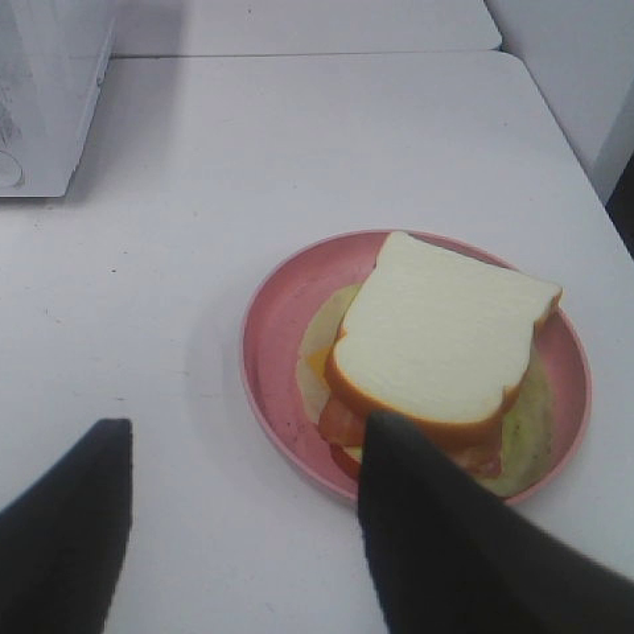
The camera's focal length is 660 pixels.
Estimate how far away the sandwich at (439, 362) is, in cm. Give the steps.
True size ~ 15.1 cm
Endpoints: (301, 344), (546, 376)
Size in the image = sqrt((546 - 301)**2 + (376 - 344)**2) = 247 px
Depth = focal length * true size / size in the image = 660 * 15.1 / 247 = 40.3 cm
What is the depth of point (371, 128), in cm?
60.6
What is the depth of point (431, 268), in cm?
41.3
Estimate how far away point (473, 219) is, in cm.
52.4
